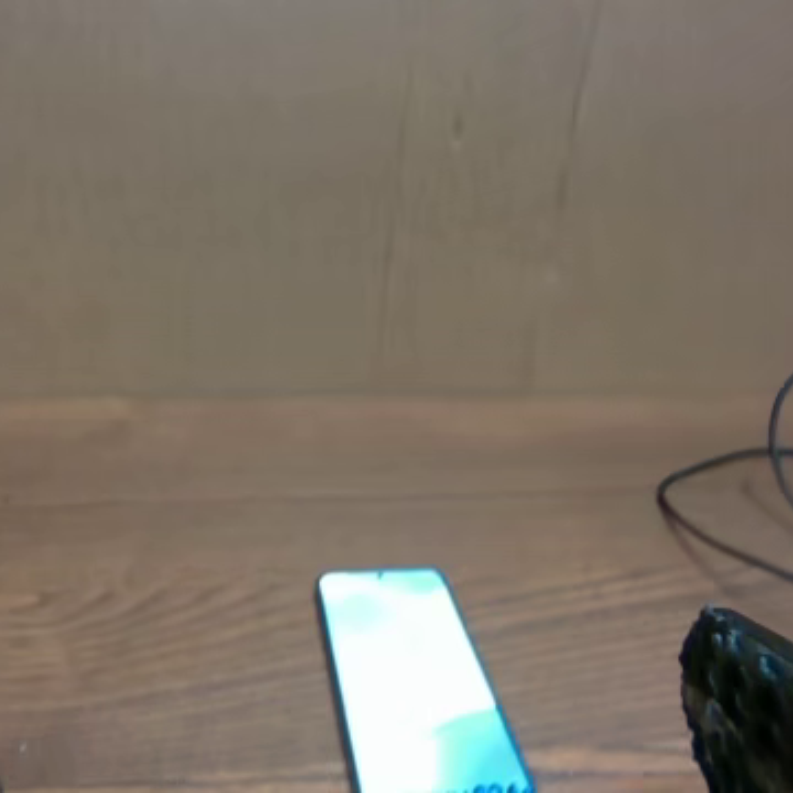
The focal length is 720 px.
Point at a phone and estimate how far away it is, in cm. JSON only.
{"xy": [430, 745], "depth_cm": 31.7}
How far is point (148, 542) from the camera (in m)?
0.451
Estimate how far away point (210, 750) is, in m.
0.320
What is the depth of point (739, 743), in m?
0.079
